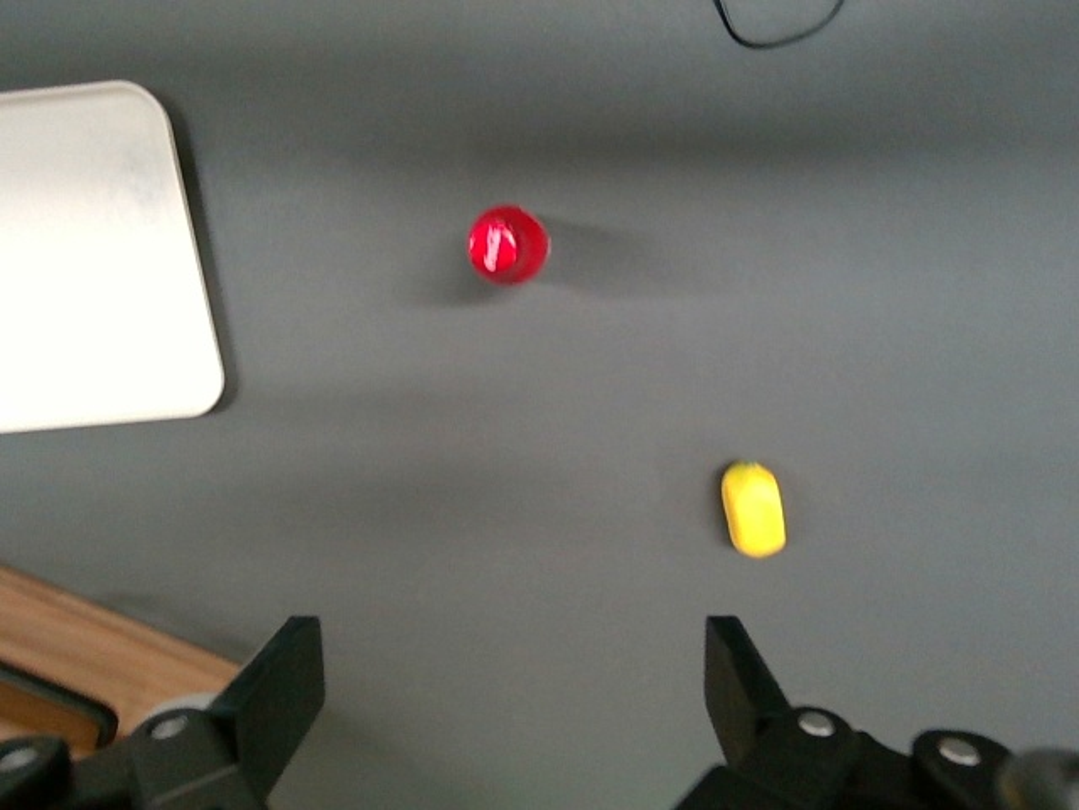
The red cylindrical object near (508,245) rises 7 inches from the table.
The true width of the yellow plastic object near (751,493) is 2 inches.
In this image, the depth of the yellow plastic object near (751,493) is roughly 21 inches.
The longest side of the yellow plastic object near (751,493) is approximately 3 inches.
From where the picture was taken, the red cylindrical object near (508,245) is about 14 inches away.
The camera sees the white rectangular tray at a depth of 21 inches.
